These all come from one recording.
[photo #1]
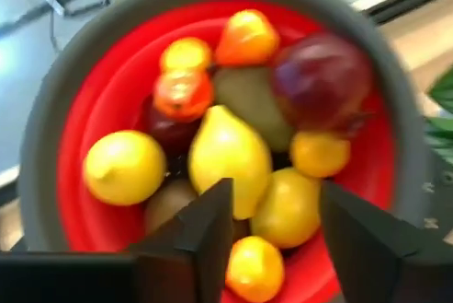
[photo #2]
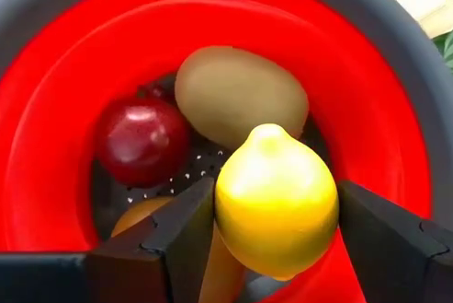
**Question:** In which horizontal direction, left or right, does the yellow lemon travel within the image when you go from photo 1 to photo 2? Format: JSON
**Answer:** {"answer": "right"}

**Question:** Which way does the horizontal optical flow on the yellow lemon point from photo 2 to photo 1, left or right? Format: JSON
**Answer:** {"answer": "left"}

